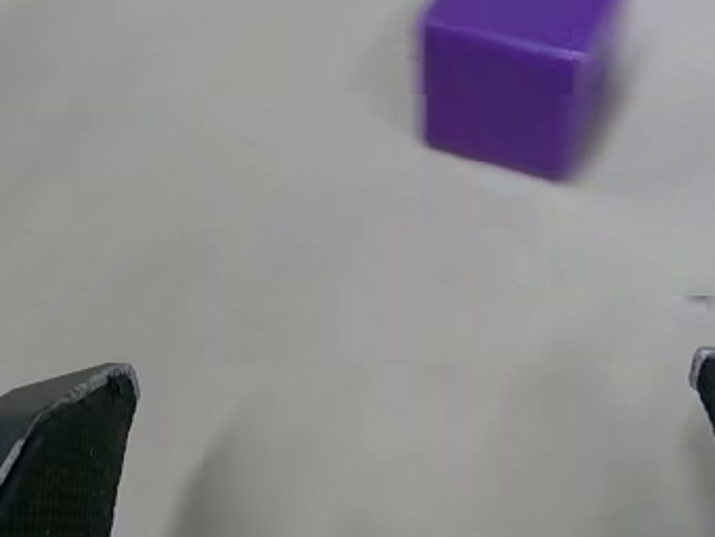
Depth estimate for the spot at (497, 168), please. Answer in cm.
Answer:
15.9 centimetres.
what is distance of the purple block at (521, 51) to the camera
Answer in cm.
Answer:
13.9 centimetres.
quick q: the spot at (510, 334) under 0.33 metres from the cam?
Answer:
Yes.
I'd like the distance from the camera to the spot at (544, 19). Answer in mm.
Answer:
142 millimetres.
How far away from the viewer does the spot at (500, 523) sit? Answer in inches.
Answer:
4.5 inches.
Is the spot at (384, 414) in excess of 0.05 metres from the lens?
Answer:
Yes.
